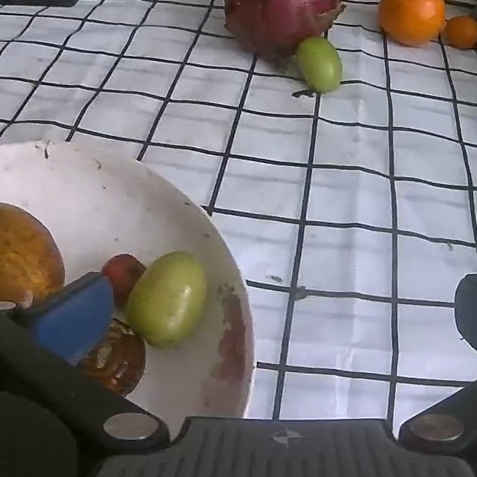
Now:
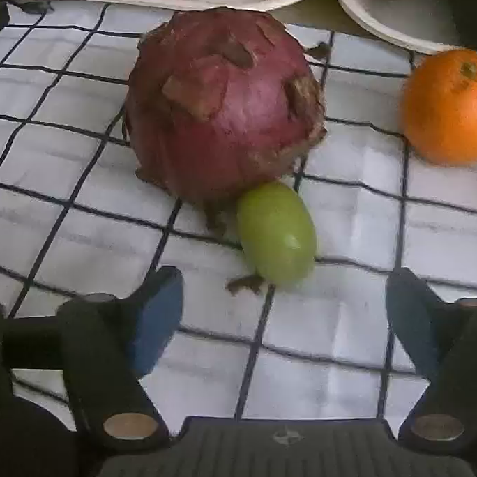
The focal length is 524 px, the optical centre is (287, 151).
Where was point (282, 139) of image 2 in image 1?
[322, 8]
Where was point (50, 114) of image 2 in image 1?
[156, 21]
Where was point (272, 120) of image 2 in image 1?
out of view
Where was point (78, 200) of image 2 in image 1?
[189, 61]
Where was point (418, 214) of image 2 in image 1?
[396, 65]
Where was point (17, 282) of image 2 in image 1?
[158, 100]
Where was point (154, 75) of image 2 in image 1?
out of view
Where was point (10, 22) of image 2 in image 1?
out of view
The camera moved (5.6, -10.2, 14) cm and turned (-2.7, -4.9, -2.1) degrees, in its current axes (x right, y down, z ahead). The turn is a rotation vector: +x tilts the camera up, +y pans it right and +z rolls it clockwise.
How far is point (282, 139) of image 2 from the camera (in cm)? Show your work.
In image 1: (322, 8)
Lens distortion: small
Without the rotation = (322, 8) rotated by (2.7, 4.9, 2.1) degrees = (374, -18)
Shift in y = -18 - 139 = -157 px
Pixels from centre = -18 - 151 = -169 px
Depth = (focal length × move down - pixels from centre × move ahead) / shift = (524 × (-10.2) - (-169) × 14) / (-157) = (-5344.8 - (-2366)) / (-157) = -2978.8 / (-157) = 19.0 cm
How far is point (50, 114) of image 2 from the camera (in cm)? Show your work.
In image 1: (156, 21)
Lens distortion: too large to triangulate
Depth ≈ 24.6 cm
